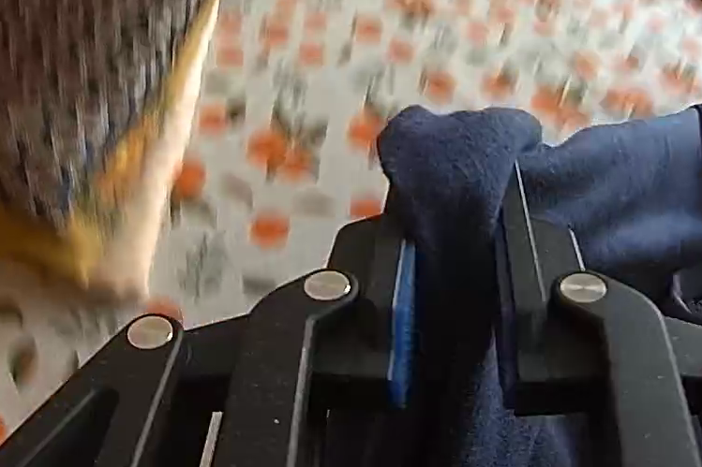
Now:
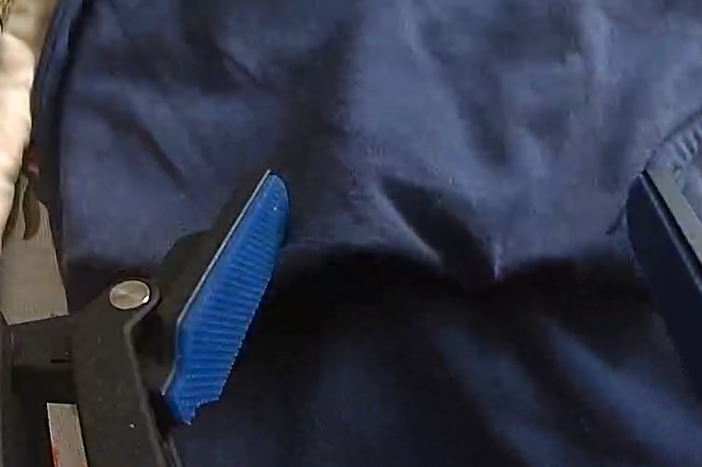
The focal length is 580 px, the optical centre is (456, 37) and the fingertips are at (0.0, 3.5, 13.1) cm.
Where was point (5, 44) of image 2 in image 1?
[166, 124]
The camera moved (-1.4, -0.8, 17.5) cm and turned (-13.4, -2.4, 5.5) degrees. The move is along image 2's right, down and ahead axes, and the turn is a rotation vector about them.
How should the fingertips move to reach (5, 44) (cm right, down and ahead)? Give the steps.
In image 1: (166, 124)
Lens distortion: too large to triangulate
Depth by eye ≈ 13.9 cm
Right of the camera ≈ -14.0 cm
Down from the camera ≈ 0.2 cm
Offset = (right, down, depth) - fingertips = (-14.0, 0.2, 13.9) - (0.0, 3.5, 13.1) = (-14.0, -3.3, 0.8) cm
Is that point where the fingertips would close? no
